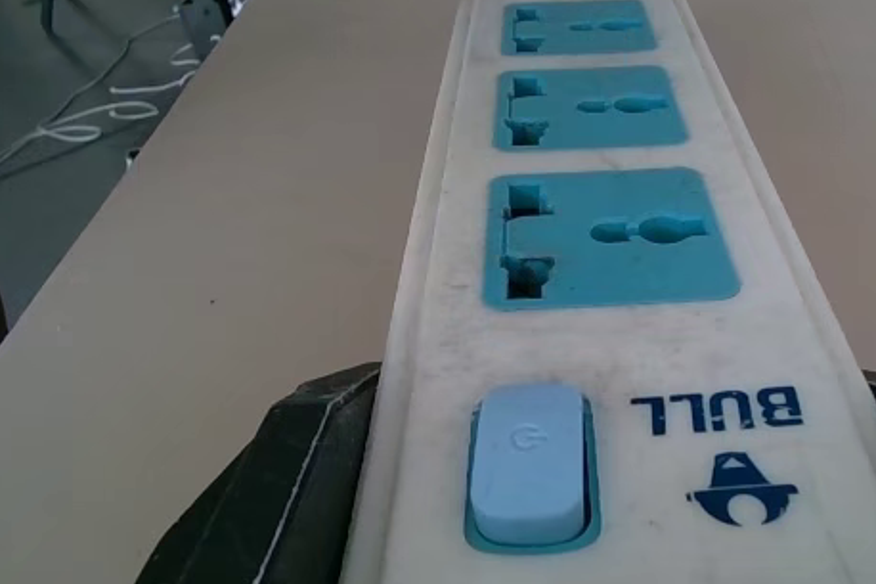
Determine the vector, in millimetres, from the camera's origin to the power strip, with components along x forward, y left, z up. (73, -8, -18)
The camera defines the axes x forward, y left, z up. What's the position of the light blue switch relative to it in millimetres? (71, 2, -15)
